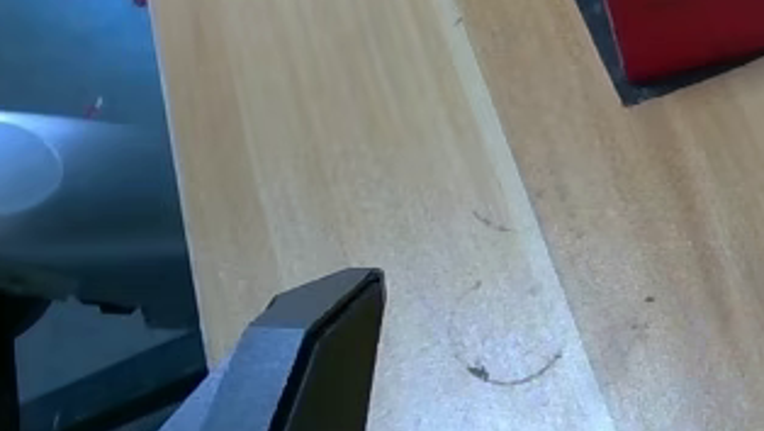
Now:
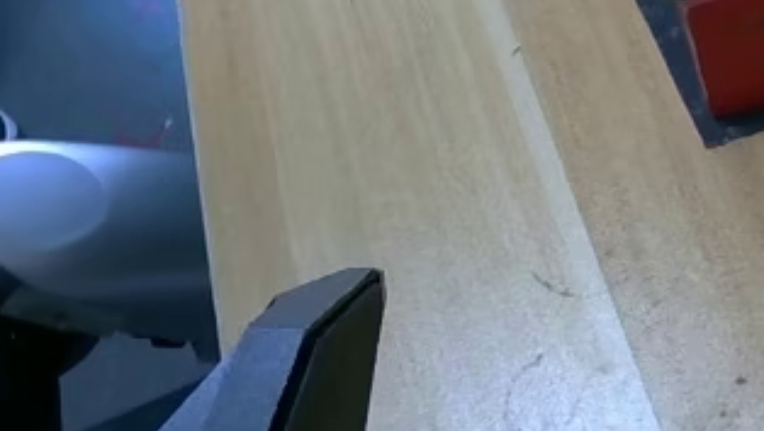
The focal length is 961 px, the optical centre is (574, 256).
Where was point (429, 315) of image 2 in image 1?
[383, 249]
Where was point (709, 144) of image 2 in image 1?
[626, 103]
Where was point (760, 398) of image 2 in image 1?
[665, 313]
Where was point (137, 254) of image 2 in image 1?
[89, 218]
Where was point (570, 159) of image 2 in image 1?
[506, 116]
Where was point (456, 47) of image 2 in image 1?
[404, 18]
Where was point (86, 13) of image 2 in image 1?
out of view
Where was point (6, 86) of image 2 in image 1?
out of view
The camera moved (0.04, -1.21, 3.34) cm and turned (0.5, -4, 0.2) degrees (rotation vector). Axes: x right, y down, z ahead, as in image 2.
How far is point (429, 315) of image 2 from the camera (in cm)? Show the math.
Same point in image 1: (383, 249)
Lens distortion: small
Without the rotation = (383, 249) rotated by (-0.5, 4, -0.2) degrees = (452, 258)
Parallax in y = 258 − 315 = -57 px
Pixels from centre = 258 − 256 = 2 px
Depth = (focal length × move down − pixels from centre × move ahead) / parallax = (961 × (-1.21) − 2 × 3.34) / (-57) = (-1162.81 − 6.68) / (-57) = -1169.49 / (-57) = 20.5 cm
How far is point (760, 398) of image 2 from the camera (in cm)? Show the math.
Same point in image 1: (665, 313)
Lens distortion: small
Without the rotation = (665, 313) rotated by (-0.5, 4, -0.2) degrees = (734, 322)
Parallax in y = 322 − 398 = -76 px
Pixels from centre = 322 − 256 = 66 px
Depth = (focal length × move down − pixels from centre × move ahead) / parallax = (961 × (-1.21) − 66 × 3.34) / (-76) = (-1162.81 − 220.44) / (-76) = -1383.25 / (-76) = 18.2 cm
